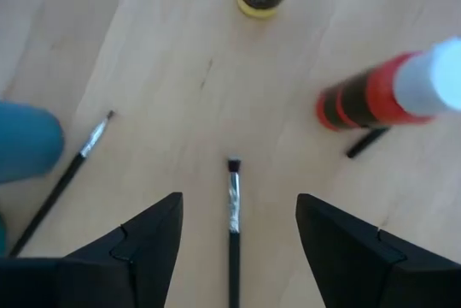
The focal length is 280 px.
The end-effector-frame vertical offset from the gripper line to the red bottle at pixel (382, 85) comes out to 1.7 in up.
The horizontal offset in the image from the tool tip to the red bottle at pixel (382, 85) is 2.6 in right.
The gripper's remaining advance to be level with the red bottle at pixel (382, 85) is 1.2 in.
